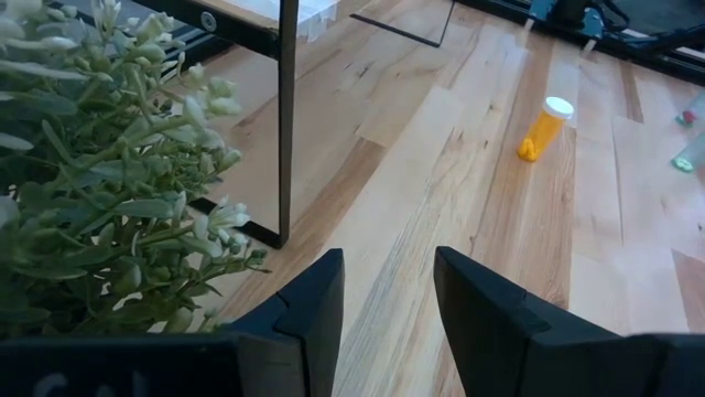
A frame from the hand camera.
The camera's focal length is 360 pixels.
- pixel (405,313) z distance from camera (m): 0.23
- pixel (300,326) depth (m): 0.06
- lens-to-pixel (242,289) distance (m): 0.22
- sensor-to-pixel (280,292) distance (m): 0.08
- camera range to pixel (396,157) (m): 0.33
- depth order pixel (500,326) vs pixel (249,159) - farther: pixel (249,159)
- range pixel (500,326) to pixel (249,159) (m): 0.27
